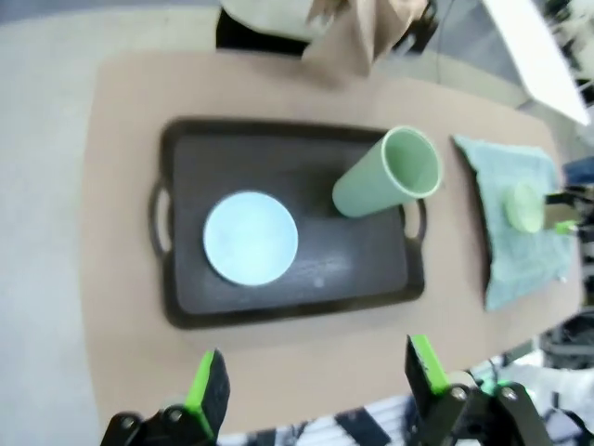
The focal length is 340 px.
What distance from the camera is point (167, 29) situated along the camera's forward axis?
1.401 metres

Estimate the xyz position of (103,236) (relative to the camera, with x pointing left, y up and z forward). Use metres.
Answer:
(0.241, -0.008, 0.388)

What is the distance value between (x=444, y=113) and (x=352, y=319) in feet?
1.707

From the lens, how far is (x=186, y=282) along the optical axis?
42.3 cm

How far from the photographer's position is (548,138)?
2.691 ft

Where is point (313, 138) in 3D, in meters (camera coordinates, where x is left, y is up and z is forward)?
(-0.037, 0.151, 0.545)

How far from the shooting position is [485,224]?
63.3 centimetres

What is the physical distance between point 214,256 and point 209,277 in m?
0.057

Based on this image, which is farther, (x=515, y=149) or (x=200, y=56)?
(x=515, y=149)

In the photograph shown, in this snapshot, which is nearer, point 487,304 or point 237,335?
point 237,335

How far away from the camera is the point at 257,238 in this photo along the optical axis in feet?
1.384

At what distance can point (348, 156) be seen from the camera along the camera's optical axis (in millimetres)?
574

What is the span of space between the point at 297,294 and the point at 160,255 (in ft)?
0.661

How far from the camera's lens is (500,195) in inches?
25.50

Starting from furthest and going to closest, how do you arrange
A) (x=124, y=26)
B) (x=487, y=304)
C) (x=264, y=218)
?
(x=124, y=26) → (x=487, y=304) → (x=264, y=218)

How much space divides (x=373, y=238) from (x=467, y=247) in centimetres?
26.0

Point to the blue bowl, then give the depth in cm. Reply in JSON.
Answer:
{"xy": [251, 238], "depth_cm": 41.9}

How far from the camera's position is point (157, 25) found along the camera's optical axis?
4.534ft
